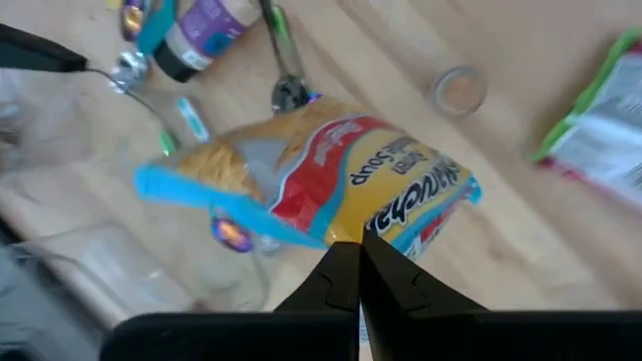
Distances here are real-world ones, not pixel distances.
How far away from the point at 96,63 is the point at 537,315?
0.45m

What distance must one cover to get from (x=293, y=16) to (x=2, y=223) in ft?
1.62

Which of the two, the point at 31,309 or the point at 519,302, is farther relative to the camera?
the point at 31,309

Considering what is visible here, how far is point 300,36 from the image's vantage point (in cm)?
31.3

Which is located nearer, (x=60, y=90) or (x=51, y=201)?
(x=60, y=90)

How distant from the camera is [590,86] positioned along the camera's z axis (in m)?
0.26

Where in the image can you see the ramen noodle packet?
[331, 186]

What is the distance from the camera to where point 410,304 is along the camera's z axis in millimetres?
60

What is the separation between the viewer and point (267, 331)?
0.116ft

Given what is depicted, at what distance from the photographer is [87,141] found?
391mm

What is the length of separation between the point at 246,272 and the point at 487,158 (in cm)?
29.4

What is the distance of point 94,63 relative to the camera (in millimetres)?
362

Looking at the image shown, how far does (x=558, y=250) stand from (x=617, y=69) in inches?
6.63

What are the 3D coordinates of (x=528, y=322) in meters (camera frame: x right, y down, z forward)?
(0.022, 0.015, 0.035)

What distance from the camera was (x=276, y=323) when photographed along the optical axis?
35 millimetres

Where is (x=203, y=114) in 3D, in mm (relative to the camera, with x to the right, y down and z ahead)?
(-131, -75, 353)

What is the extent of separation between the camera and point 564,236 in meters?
0.31
